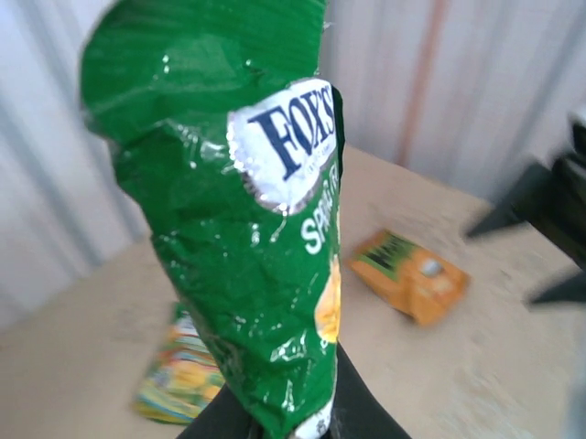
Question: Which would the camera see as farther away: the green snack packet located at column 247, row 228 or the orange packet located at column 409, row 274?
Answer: the orange packet

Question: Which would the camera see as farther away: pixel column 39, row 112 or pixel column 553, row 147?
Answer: pixel column 553, row 147

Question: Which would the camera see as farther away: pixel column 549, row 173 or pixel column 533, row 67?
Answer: pixel column 533, row 67

